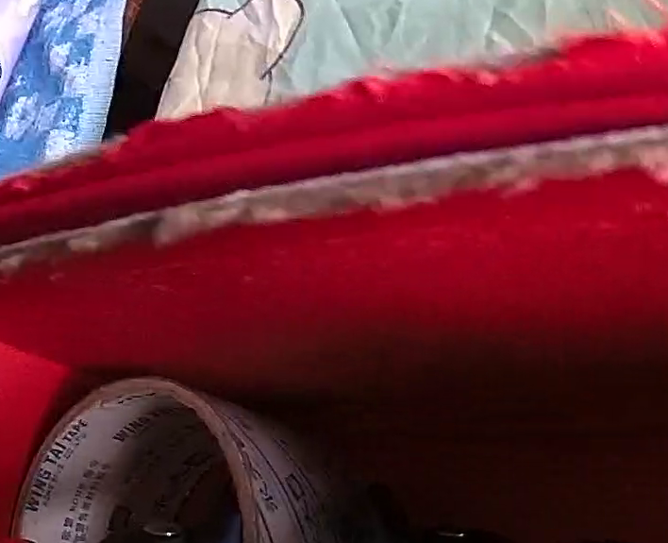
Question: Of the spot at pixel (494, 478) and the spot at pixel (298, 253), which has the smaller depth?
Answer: spot at pixel (298, 253)

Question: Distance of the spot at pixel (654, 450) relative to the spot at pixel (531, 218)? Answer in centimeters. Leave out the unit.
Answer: 11.5

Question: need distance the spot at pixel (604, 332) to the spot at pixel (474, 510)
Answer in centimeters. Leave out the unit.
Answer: 10.1

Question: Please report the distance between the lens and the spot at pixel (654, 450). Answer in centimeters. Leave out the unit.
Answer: 14.8

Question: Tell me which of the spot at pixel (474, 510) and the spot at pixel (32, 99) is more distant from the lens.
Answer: spot at pixel (32, 99)

